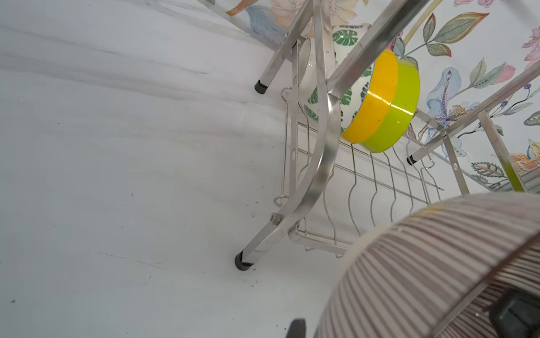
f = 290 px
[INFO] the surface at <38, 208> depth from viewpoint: 9 inches.
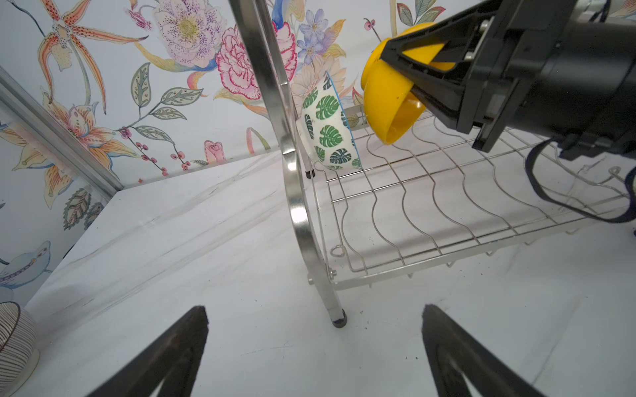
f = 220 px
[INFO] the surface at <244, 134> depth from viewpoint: 20 inches.
